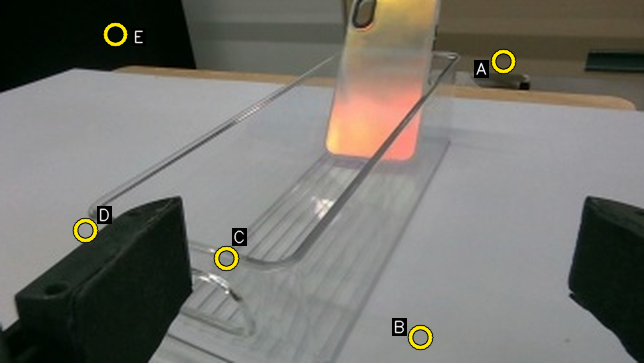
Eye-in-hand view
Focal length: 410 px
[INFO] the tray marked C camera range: 13.2 cm
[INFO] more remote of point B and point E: point E
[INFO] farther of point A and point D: point A
